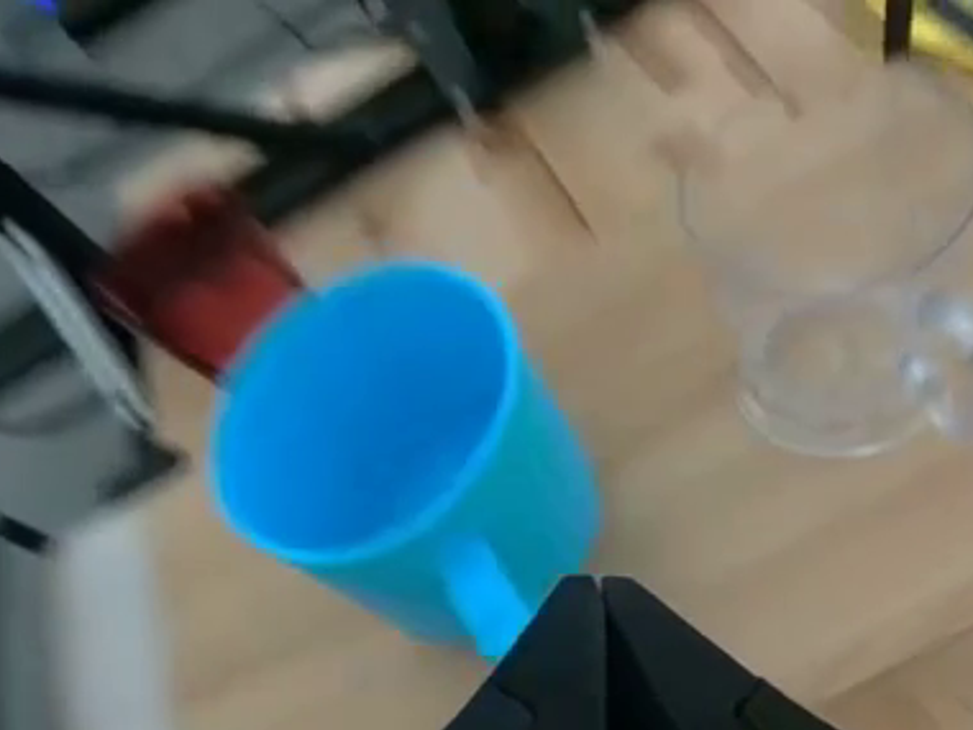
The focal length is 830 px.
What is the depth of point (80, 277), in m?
0.580
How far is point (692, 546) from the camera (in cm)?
26.5
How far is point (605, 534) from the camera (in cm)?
27.7
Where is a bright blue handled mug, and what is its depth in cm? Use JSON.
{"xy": [403, 477], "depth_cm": 27.4}
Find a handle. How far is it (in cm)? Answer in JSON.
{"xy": [951, 362], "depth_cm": 26.4}
